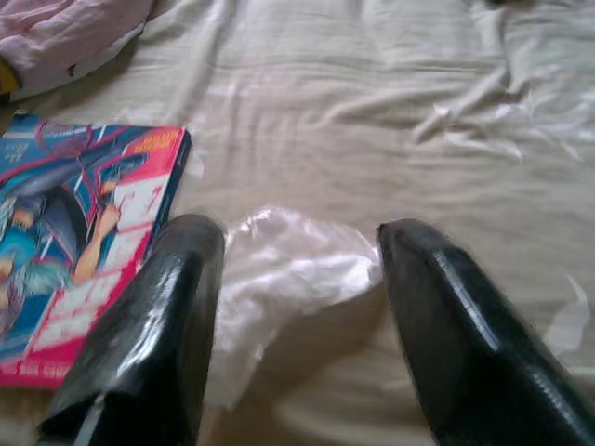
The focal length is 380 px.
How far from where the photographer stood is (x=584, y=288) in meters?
0.265

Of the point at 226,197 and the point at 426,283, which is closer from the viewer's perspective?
the point at 426,283

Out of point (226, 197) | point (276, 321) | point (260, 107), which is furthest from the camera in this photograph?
point (260, 107)

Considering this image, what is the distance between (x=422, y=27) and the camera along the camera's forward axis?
44.0 cm

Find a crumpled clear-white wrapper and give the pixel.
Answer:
[287,270]

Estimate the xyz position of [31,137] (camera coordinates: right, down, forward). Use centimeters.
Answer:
(-22.6, -7.3, 31.4)

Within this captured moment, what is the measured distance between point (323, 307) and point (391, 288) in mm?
145

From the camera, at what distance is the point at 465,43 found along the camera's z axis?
1.401ft

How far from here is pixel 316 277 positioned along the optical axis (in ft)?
0.784

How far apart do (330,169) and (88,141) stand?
0.208m

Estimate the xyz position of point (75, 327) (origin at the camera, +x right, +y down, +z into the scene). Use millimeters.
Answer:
(-138, 66, 231)

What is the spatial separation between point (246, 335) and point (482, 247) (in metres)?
0.190

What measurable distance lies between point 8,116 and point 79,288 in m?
0.197

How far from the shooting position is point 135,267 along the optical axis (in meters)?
0.252

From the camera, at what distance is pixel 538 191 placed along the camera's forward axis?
0.314m

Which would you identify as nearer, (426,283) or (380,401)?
(426,283)

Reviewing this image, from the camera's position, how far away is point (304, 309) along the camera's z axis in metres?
0.228

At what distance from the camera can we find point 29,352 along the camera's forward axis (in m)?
0.224
